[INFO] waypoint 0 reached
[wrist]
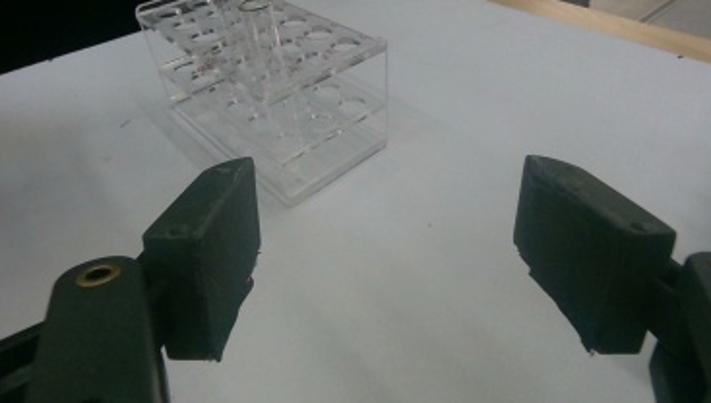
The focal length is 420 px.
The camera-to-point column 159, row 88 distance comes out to 342mm.
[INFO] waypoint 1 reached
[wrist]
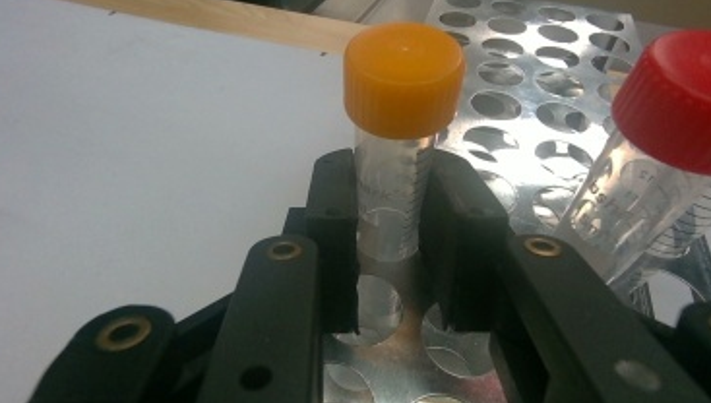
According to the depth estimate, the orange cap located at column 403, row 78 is 57mm from the camera.
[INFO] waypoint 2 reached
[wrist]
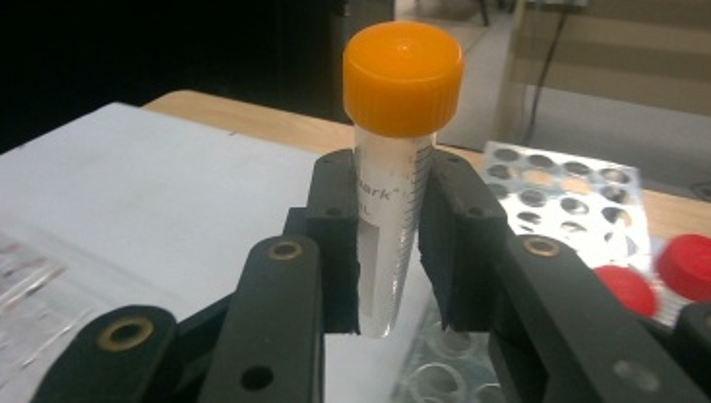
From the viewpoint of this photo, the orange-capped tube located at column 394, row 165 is 71mm away.
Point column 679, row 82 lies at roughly 1187mm from the camera.
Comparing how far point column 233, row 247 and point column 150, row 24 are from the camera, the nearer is point column 233, row 247.
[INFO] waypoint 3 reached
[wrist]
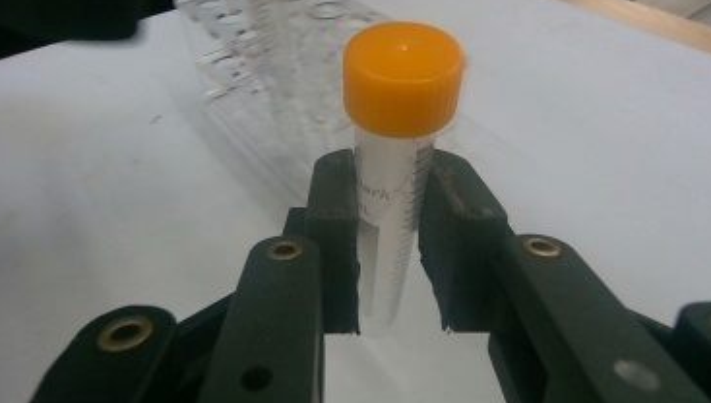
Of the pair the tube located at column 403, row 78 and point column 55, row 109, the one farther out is point column 55, row 109.
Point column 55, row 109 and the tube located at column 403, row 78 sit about 320mm from each other.
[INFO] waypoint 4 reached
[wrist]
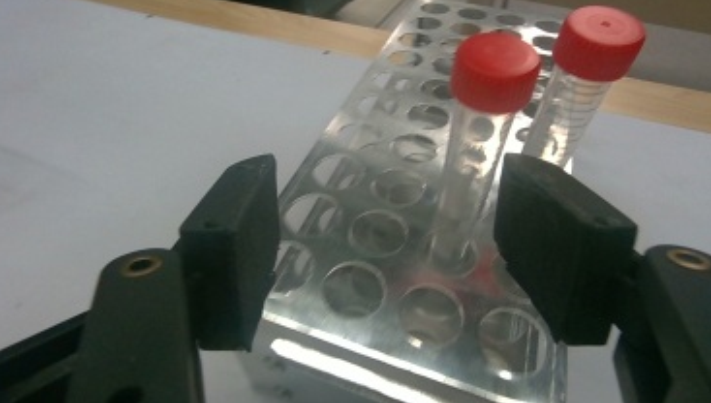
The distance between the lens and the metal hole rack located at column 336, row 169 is 164mm.
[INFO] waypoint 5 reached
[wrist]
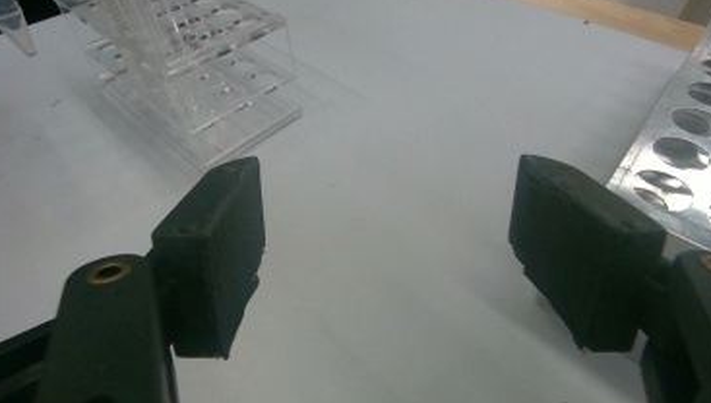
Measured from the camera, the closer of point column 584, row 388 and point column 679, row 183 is point column 679, row 183.
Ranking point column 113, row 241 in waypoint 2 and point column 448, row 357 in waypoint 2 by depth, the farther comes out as point column 113, row 241 in waypoint 2.
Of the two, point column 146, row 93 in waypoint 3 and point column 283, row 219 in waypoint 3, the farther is point column 146, row 93 in waypoint 3.
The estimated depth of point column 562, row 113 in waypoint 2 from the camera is 1942mm.
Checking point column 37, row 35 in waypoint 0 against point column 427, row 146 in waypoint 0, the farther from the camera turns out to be point column 37, row 35 in waypoint 0.
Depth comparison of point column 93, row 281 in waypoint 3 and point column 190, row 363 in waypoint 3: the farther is point column 93, row 281 in waypoint 3.
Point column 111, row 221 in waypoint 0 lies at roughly 241mm from the camera.
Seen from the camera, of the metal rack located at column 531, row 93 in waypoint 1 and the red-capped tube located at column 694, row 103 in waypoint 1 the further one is the metal rack.
